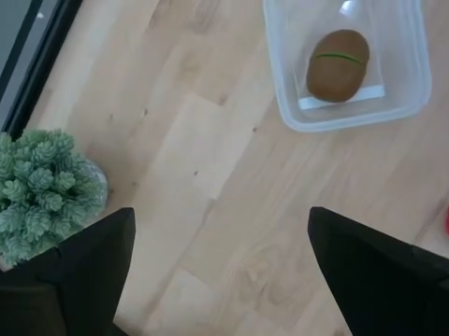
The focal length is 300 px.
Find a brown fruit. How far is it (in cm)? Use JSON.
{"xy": [339, 60], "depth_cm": 26.9}
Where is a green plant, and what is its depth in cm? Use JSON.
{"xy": [33, 189], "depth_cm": 28.9}
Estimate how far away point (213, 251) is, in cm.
35.1
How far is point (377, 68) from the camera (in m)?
0.302
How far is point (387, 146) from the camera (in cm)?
29.8
